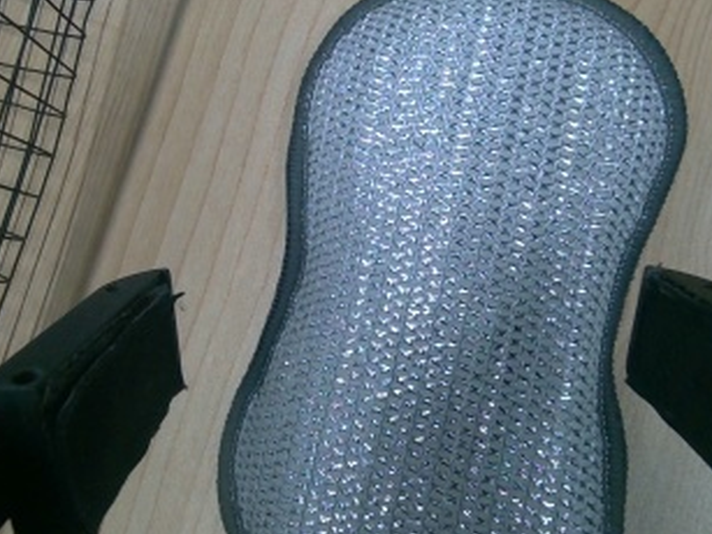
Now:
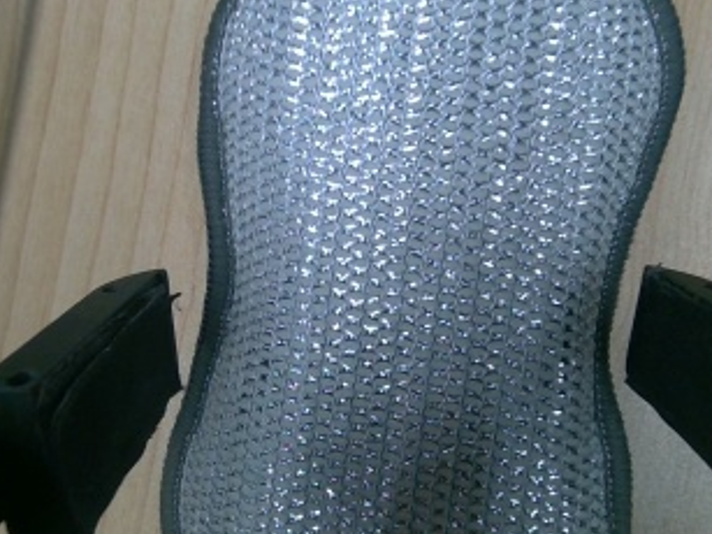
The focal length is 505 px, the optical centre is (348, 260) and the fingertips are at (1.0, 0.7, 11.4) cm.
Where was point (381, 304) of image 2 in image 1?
[424, 293]
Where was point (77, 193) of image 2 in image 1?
[182, 191]
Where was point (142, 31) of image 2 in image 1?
[250, 70]
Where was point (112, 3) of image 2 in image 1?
[229, 47]
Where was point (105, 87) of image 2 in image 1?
[215, 109]
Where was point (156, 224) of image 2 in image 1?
[243, 221]
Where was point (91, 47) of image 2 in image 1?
[209, 79]
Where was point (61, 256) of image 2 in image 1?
[162, 240]
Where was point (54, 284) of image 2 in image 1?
[154, 262]
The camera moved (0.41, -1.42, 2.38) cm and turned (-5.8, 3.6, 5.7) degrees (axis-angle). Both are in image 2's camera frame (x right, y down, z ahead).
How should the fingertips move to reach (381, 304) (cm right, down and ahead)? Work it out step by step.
Match in image 1: (424, 293)
Lens distortion: small
Corrected for the turn = (424, 293) rotated by (5.8, -3.6, -5.7) degrees = (392, 236)
Disparity in y = 236 − 304 = -68 px
Pixels from centre = 236 − 260 = -24 px
Depth = (focal length × move down − pixels from centre × move ahead) ÷ disparity = (505 × (-1.42) − (-24) × 2.38) ÷ (-68) = (-717.1 − (-57.12)) ÷ (-68) = -659.98 ÷ (-68) = 9.7 cm
Right of the camera = (x − centre x) × depth ÷ focal length = (381 − 348) × 9.7 ÷ 505 = 0.6 cm
Down from the camera = (y − centre y) × depth ÷ focal length = (304 − 260) × 9.7 ÷ 505 = 0.8 cm
From the fingertips = (right, down, depth) − fingertips = (0.6, 0.8, 9.7) − (1.0, 0.7, 11.4) = (-0.4, 0.1, -1.7) cm
Would the fingertips close on that exact spot? yes
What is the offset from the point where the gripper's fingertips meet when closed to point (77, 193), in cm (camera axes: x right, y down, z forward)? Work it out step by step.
Match in image 1: (182, 191)
Lens distortion: small
Corrected for the turn = (182, 191) rotated by (5.8, -3.6, -5.7) degrees = (134, 155)
Disparity in x = 134 − 77 = 57 px
Pixels from centre = 134 − 348 = -214 px
Depth = (focal length × move right − pixels from centre × move ahead) ÷ disparity = (505 × 0.41 − (-214) × 2.38) ÷ 57 = (207.05 − (-509.32)) ÷ 57 = 716.37 ÷ 57 = 12.6 cm
Right of the camera = (x − centre x) × depth ÷ focal length = (77 − 348) × 12.6 ÷ 505 = -6.8 cm
Down from the camera = (y − centre y) × depth ÷ focal length = (193 − 260) × 12.6 ÷ 505 = -1.7 cm
From the fingertips = (right, down, depth) − fingertips = (-6.8, -1.7, 12.6) − (1.0, 0.7, 11.4) = (-7.8, -2.4, 1.2) cm
Would the fingertips close on that exact spot? no
